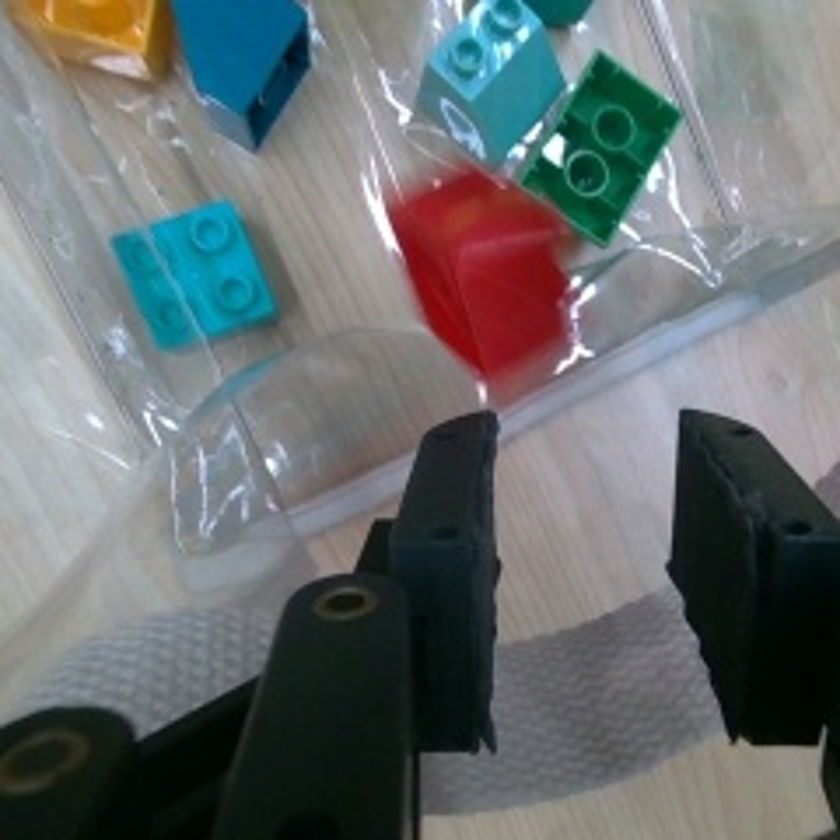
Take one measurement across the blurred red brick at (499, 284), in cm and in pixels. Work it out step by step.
Real size ~ 6.4 cm
Edges: (452, 170), (534, 367)
Apparent size = sqrt((534 - 452)**2 + (367 - 170)**2) = 213 px
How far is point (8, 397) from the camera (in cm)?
20.4
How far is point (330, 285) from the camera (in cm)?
22.3
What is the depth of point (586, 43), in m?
0.238
